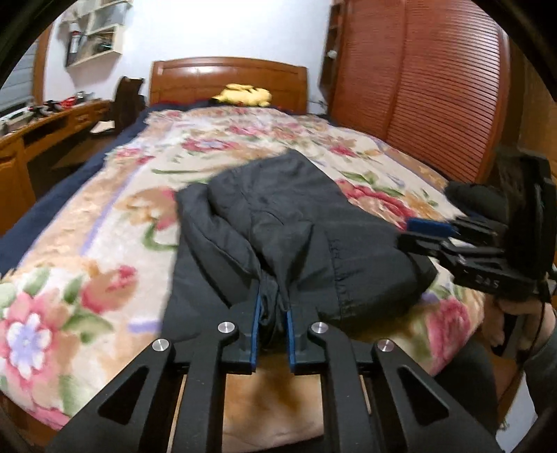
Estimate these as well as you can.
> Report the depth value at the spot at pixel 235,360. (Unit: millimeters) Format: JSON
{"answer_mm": 63}
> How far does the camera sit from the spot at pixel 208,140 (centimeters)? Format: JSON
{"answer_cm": 66.5}
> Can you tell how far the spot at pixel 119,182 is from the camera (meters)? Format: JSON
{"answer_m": 0.381}
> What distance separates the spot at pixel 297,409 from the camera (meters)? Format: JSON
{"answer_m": 0.119}
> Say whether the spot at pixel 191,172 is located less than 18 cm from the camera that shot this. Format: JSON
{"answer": false}
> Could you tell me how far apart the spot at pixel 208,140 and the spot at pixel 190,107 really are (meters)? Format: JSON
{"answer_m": 0.874}
